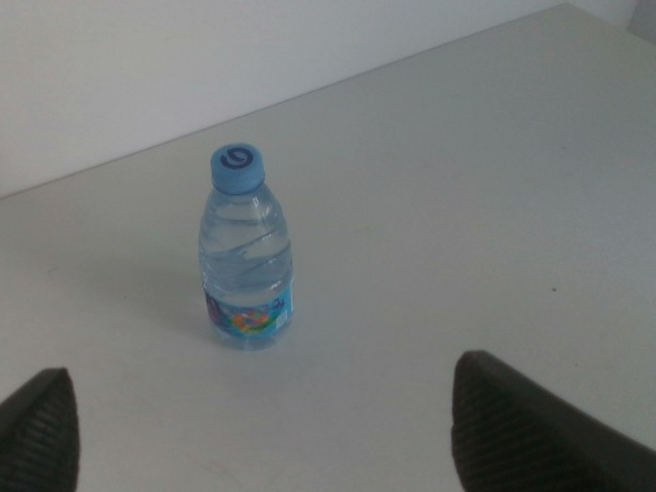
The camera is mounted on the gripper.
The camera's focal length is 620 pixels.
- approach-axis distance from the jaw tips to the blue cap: 25.1 cm
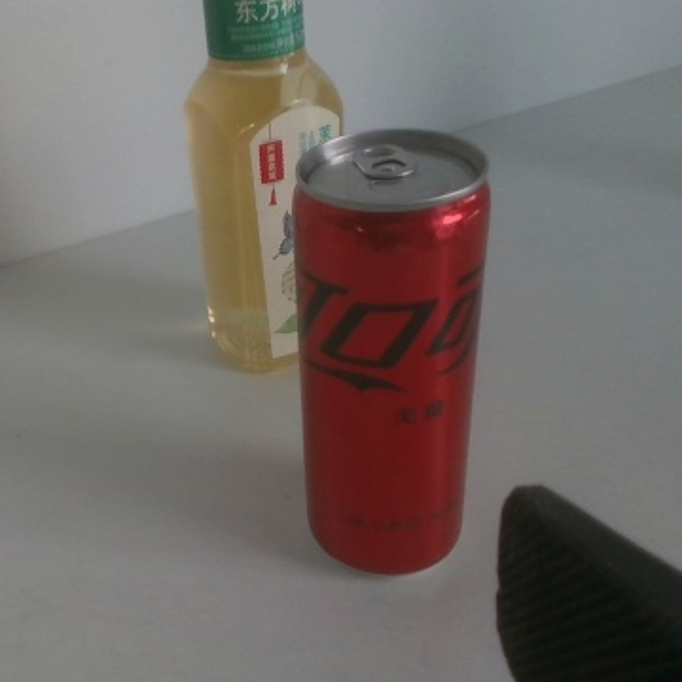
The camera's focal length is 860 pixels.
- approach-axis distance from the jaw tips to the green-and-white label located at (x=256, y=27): 26.5 cm
